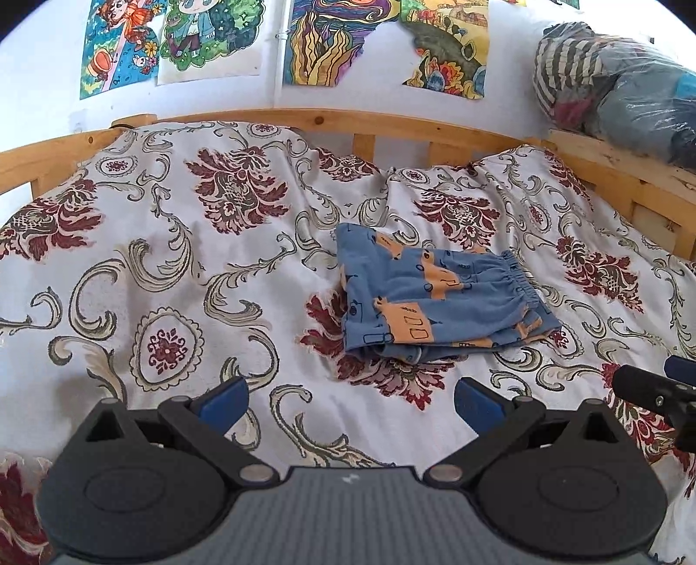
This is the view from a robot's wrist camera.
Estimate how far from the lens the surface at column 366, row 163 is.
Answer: 620 millimeters
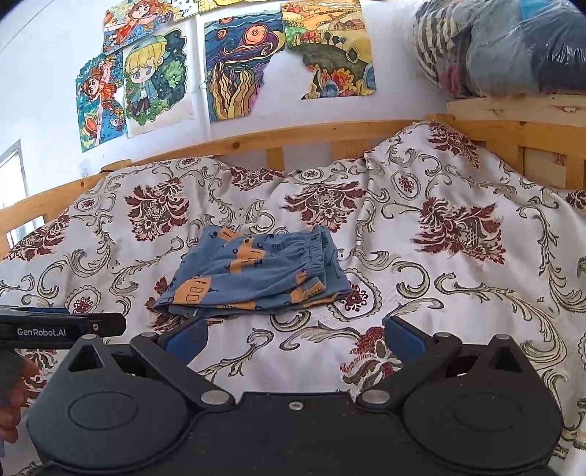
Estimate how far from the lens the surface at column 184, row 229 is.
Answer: 512 millimeters
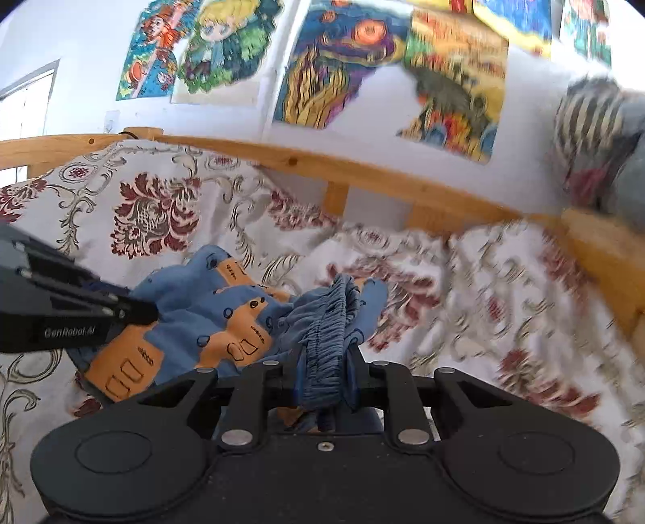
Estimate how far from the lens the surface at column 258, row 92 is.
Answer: 624 millimeters
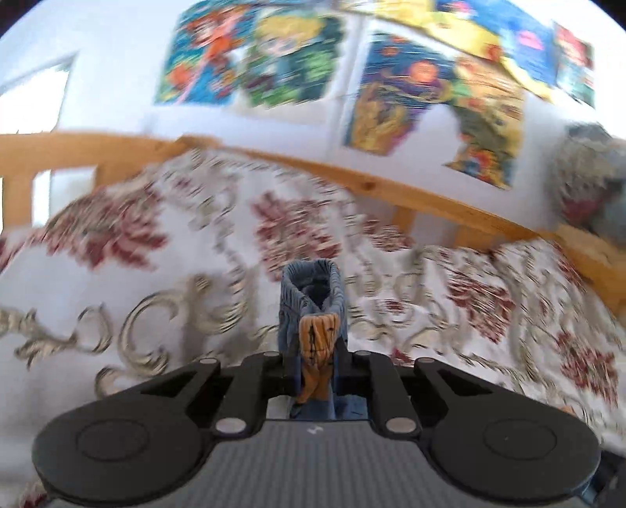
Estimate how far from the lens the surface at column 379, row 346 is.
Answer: 341 millimeters
